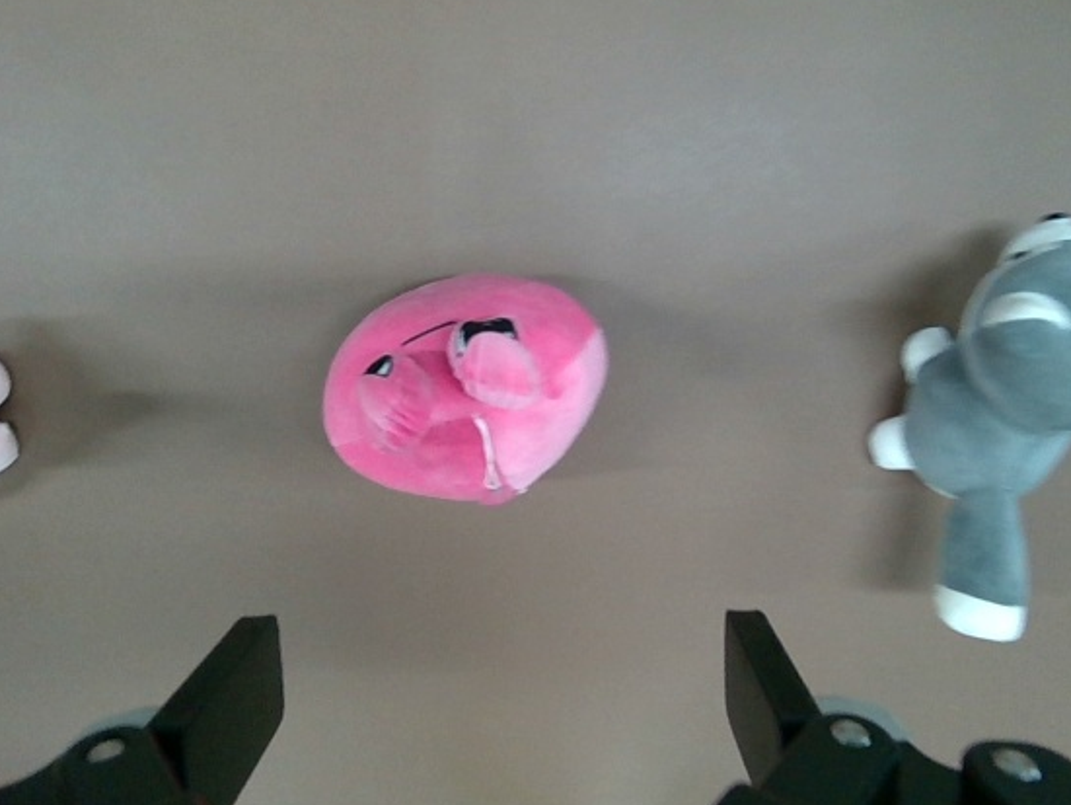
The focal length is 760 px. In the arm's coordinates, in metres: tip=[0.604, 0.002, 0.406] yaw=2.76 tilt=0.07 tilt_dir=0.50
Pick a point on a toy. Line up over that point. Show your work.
Toy: at (1062, 353)
Going straight down, the gripper lands at: (552, 373)
Gap right in the picture ≈ 0.285 m
Gap up in the picture ≈ 0.013 m
Picture right, in the arm's axes = (cos(yaw), sin(yaw)) = (cos(2.76), sin(2.76)) = (-0.928, 0.372)
Picture up, in the arm's axes = (-sin(yaw), cos(yaw)) = (-0.372, -0.928)
Move = gap right · picture right + gap up · picture up = 0.285 · (-0.928, 0.372) + 0.013 · (-0.372, -0.928) = (-0.269, 0.094) m
Goal = tip + move = (0.604, 0.002) + (-0.269, 0.094) = (0.335, 0.096) m
Distance to move = √((-0.269)² + 0.094²) = 0.285 m
Already lined up (within 0.02 m)? 0.285 ≥ 0.02, so no
